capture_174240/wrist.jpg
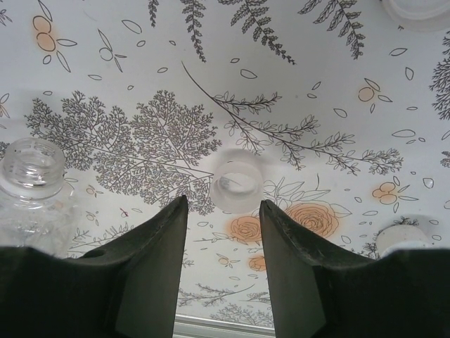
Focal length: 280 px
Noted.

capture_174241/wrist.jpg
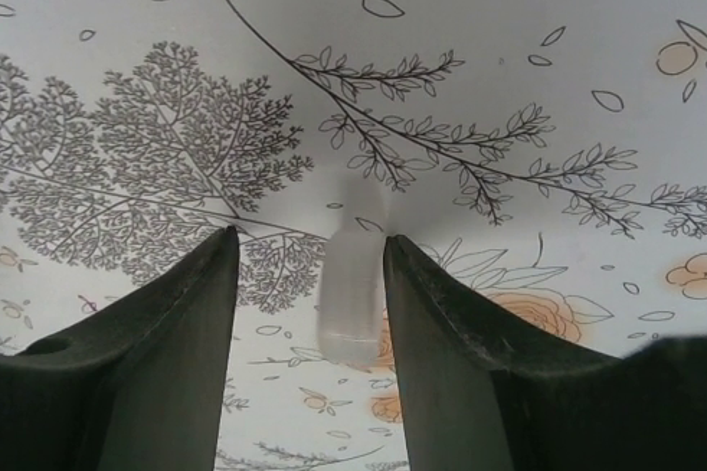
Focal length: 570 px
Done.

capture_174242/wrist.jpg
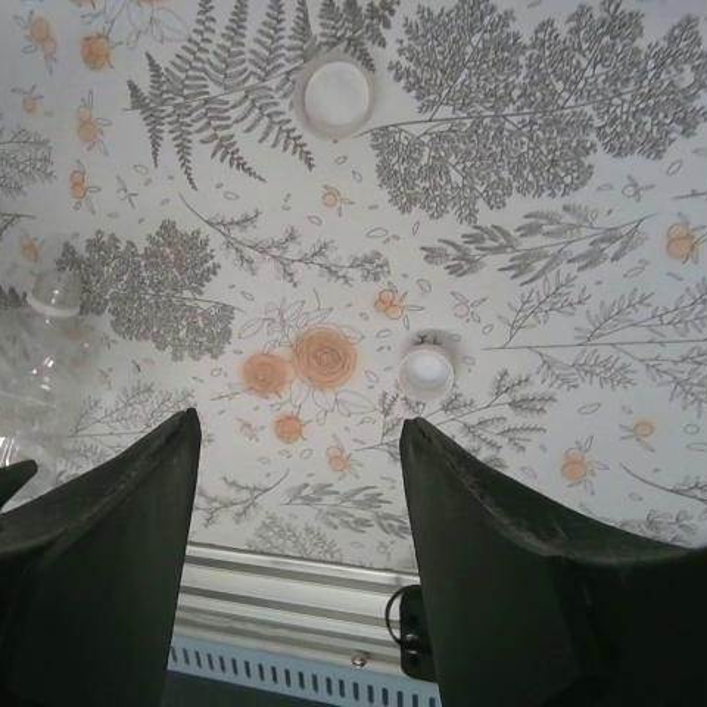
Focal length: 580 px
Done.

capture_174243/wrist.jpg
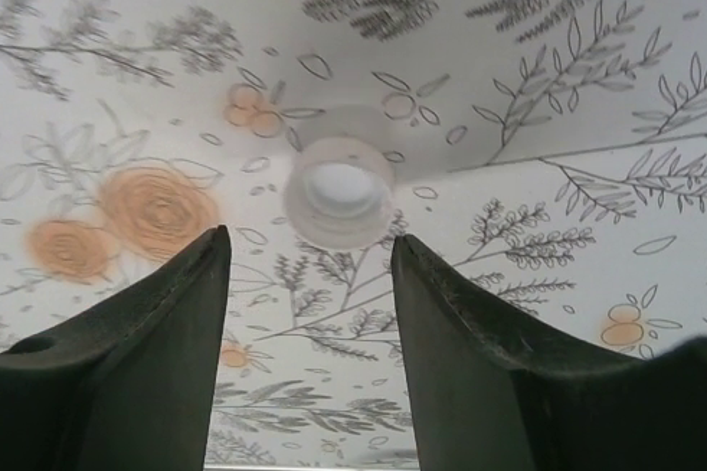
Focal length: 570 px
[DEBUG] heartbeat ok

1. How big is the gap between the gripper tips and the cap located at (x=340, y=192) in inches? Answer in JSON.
{"answer_in": 0.9}
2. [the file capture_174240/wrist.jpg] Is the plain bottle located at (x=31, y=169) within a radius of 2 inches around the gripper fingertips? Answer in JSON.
{"answer": false}
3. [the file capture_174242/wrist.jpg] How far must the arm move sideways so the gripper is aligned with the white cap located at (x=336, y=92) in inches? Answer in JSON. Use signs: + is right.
{"right_in": 0.6}
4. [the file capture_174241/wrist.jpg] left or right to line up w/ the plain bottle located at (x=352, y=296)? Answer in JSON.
{"answer": "right"}
